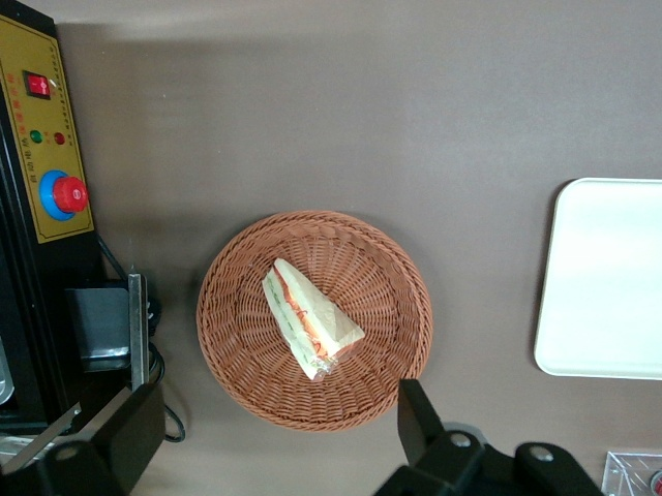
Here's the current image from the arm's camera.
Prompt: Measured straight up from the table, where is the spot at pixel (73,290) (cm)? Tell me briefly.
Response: Its height is 8.3 centimetres.

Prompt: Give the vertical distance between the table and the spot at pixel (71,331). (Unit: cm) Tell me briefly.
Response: Its height is 9.2 centimetres.

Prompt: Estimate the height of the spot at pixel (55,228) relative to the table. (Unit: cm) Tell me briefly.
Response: Its height is 8.8 centimetres.

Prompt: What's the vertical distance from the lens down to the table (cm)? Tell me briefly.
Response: It's 51.9 centimetres up.

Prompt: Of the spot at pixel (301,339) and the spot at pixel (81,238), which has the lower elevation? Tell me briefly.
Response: It's the spot at pixel (81,238).

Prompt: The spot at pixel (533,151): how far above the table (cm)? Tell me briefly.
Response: It's 0.0 centimetres up.

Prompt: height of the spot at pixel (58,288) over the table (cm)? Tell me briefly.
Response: It's 10.0 centimetres up.

